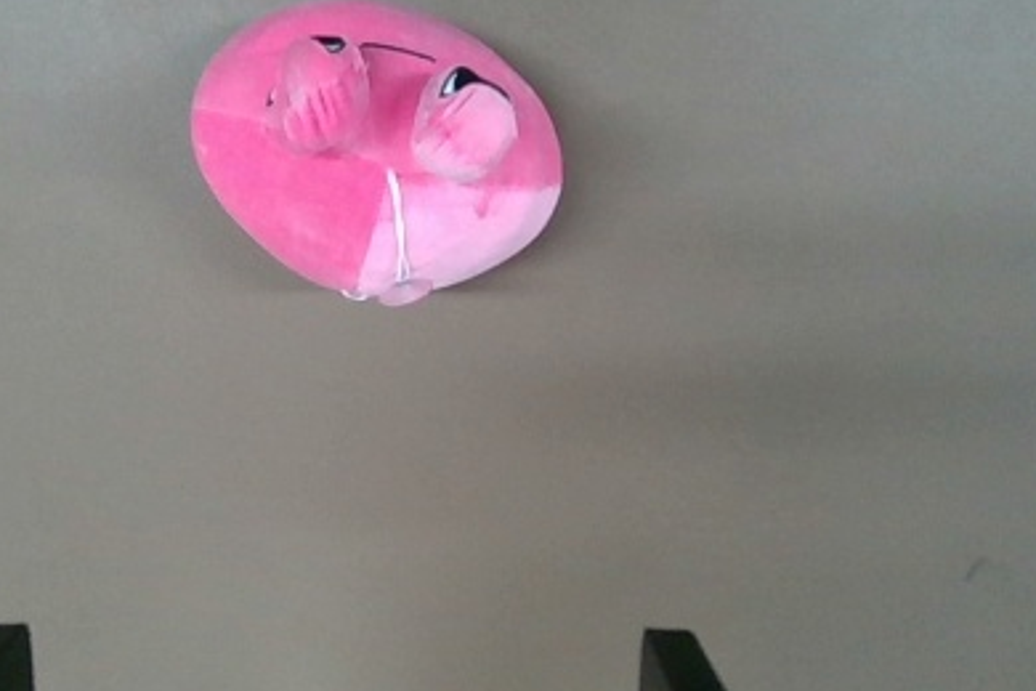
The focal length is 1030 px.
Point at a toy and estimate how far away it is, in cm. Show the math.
Position in the image: (378, 158)
Edge pixels: (253, 25), (495, 267)
Size in the image = √((495 - 253)² + (267 - 25)²) = 342 px
Real size ≈ 16.7 cm
Depth = focal length × real size / size in the image = 1030 × 16.7 / 342 = 50.3 cm
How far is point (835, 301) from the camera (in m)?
0.613
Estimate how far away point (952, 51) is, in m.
0.583
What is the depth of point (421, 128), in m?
0.438
